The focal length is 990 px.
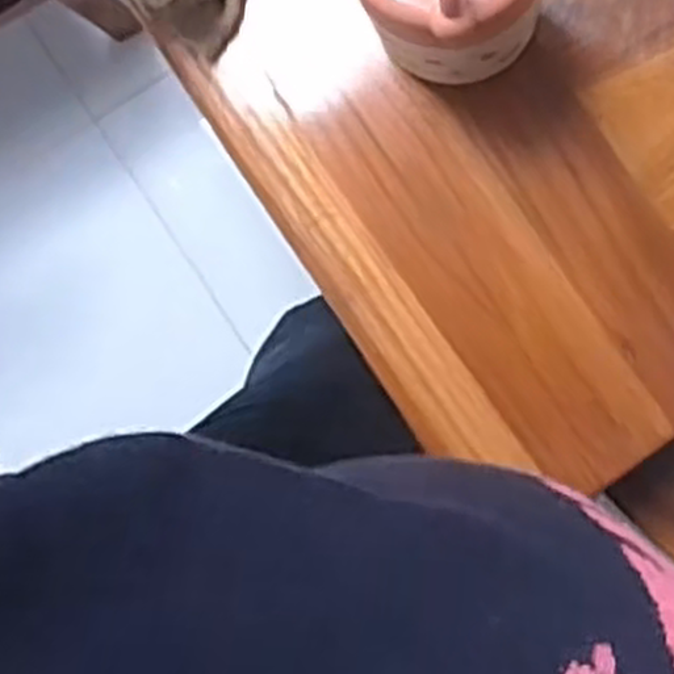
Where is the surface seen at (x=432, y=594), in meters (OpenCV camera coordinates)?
(0.020, 0.050, 0.206)

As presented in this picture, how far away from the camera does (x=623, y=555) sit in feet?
0.824

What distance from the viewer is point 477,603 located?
0.694ft

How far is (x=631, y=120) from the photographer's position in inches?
20.96

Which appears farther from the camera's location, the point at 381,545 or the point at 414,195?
the point at 414,195

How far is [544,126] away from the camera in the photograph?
0.539 metres

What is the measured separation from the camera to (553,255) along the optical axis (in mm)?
546

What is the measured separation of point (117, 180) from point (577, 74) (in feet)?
3.135

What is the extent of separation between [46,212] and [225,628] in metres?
1.290

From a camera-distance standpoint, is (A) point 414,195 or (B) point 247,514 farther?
(A) point 414,195

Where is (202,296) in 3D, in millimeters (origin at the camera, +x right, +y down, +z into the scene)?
(-172, -60, 1386)

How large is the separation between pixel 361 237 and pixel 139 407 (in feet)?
2.949

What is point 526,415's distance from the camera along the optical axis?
1.791 ft

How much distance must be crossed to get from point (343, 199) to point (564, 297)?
136 mm

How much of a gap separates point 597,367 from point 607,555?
1.006ft

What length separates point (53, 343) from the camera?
141.9cm

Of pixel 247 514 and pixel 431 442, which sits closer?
pixel 247 514

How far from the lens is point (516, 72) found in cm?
53.9

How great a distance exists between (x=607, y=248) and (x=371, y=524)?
1.215 feet

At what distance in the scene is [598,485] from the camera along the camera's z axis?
0.538 m

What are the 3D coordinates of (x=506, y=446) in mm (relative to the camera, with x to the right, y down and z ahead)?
(92, 58, 547)
